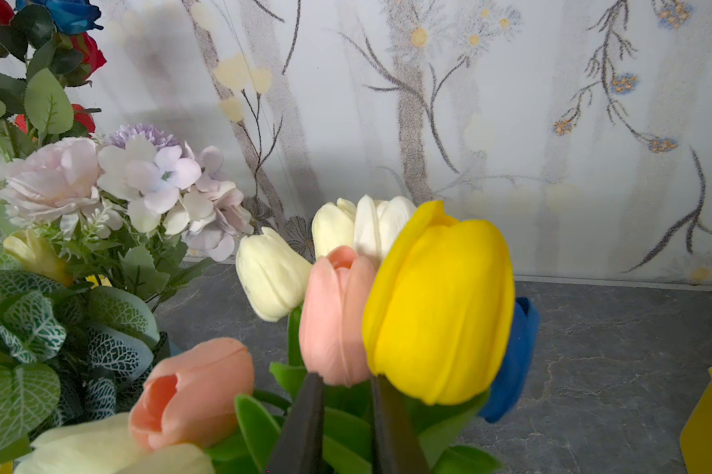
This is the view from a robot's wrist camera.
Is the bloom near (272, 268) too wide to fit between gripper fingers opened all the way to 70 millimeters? No.
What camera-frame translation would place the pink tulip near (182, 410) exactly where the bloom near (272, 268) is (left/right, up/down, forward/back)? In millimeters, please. 21 to the right, then 35 up, then 43 forward
